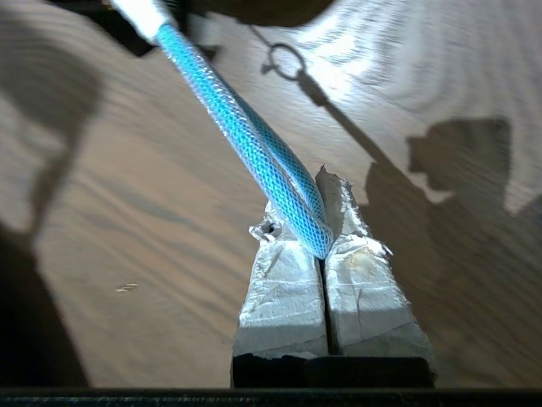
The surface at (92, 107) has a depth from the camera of 0.316 meters.
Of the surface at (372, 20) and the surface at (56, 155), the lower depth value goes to the surface at (372, 20).
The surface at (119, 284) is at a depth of 0.368 meters.
